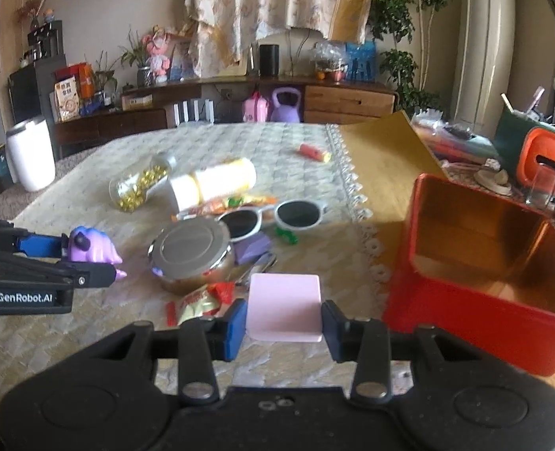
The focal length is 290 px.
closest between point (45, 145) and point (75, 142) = Point (45, 145).
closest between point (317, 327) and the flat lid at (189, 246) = Point (317, 327).
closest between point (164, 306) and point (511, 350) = Point (511, 350).
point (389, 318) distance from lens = 200 millimetres.
